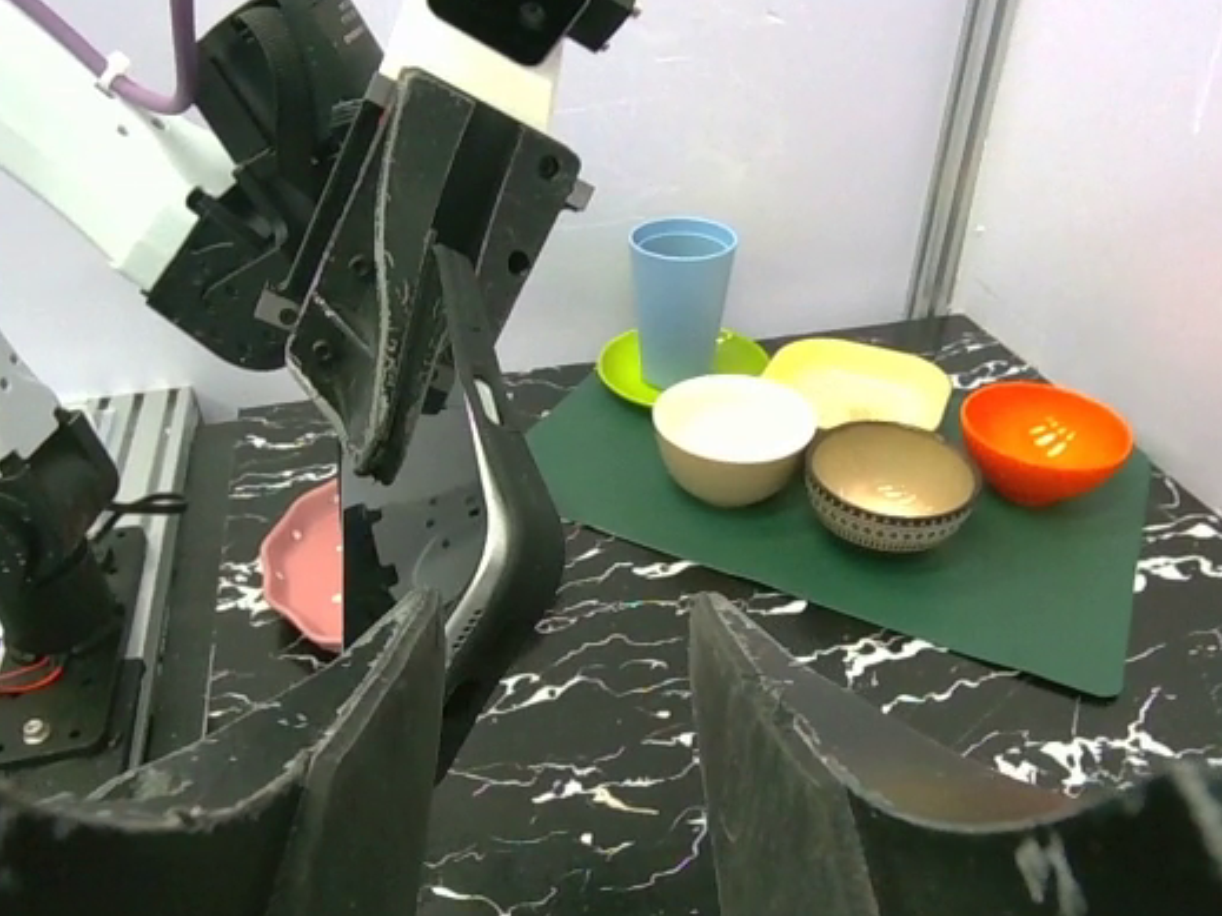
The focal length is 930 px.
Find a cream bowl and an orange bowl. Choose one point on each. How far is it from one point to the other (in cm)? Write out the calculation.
Cream bowl: pixel (733, 432), depth: about 69.2 cm
Orange bowl: pixel (1046, 443), depth: about 67.7 cm
Gap across the image: about 23.0 cm
Depth gap = 69.2 - 67.7 = 1.5 cm
Distance = sqrt(gap across the image^2 + depth gap^2) = sqrt(23.0^2 + 1.5^2) = 23.0 cm
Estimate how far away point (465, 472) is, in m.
0.196
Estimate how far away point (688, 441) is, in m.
0.686
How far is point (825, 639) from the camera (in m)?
0.572
